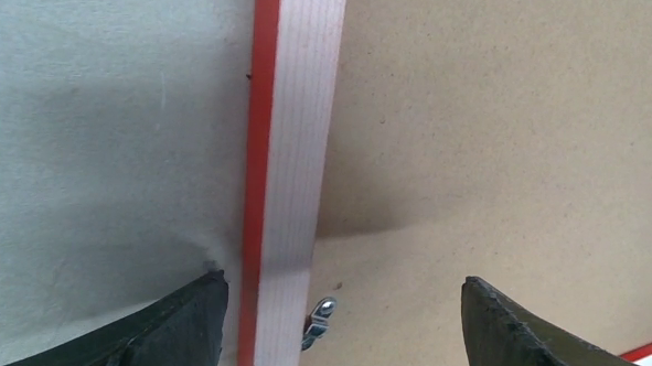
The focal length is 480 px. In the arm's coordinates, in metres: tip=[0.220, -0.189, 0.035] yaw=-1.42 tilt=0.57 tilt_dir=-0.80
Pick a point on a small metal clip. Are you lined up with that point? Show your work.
Small metal clip: at (316, 323)
Spot straight below the gripper: (318, 249)
Error right in the image ~ -0.003 m
Error up in the image ~ -0.033 m
Image right, in the arm's axes = (cos(yaw), sin(yaw)) = (cos(-1.42), sin(-1.42)) = (0.150, -0.989)
Image up, in the arm's axes = (-sin(yaw), cos(yaw)) = (0.989, 0.150)
Move = error right * image right + error up * image up = -0.003 * (0.150, -0.989) + (-0.033) * (0.989, 0.150) = (-0.033, -0.002) m
Goal = tip + move = (0.220, -0.189) + (-0.033, -0.002) = (0.187, -0.191) m
Length of the move = sqrt((-0.033)**2 + (-0.002)**2) = 0.033 m
Lined up (within 0.02 m)? 0.033 >= 0.02, so no
